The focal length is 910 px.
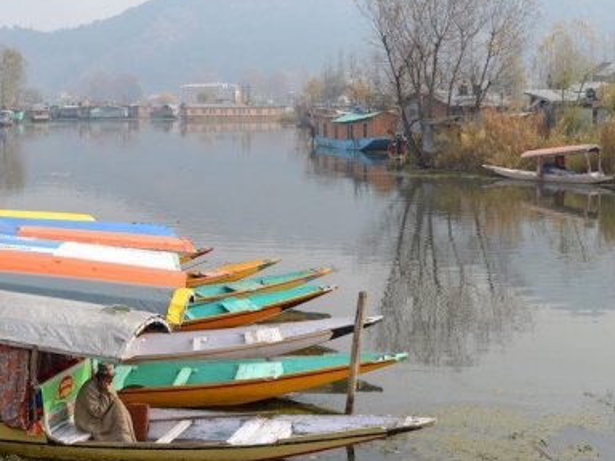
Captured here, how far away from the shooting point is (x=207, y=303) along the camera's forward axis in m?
19.5

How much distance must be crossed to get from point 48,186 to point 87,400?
132 feet

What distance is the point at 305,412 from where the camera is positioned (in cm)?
1542

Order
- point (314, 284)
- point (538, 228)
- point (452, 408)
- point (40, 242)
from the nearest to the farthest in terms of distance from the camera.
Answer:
1. point (452, 408)
2. point (40, 242)
3. point (314, 284)
4. point (538, 228)

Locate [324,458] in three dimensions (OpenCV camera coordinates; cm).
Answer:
(25, 333, 1332)

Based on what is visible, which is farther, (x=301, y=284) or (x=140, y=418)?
(x=301, y=284)

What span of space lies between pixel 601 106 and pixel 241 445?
55979mm

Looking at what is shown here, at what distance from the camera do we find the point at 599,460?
44.5 ft

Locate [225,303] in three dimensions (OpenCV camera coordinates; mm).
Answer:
(-1747, 1545, 19375)

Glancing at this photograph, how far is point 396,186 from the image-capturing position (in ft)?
165

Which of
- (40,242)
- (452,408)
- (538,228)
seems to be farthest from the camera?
(538,228)

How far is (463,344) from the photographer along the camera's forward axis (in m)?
19.7

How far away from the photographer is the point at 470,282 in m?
25.6

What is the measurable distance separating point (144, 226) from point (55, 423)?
1123 centimetres

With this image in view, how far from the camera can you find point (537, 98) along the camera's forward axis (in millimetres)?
68752

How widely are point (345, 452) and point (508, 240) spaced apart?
1997 centimetres

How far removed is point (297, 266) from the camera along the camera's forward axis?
2736 cm

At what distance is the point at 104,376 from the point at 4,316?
157 cm

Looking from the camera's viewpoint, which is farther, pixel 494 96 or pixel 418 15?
pixel 494 96

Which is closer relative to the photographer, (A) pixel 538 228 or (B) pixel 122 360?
(B) pixel 122 360

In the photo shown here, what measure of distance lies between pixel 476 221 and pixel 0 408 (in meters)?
26.8

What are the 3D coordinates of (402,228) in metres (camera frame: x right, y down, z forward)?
(3.75, -0.09, 35.81)

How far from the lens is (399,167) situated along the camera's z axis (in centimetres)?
6034
